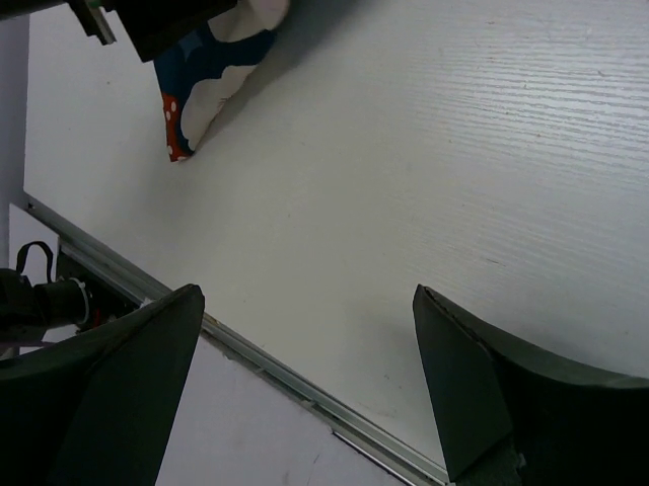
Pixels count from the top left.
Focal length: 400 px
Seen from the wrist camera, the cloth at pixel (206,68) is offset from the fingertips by 4.0 in left.
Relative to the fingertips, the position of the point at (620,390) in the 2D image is lower.
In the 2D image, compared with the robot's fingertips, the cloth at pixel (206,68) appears higher.
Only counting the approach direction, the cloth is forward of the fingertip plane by 10.4 in.
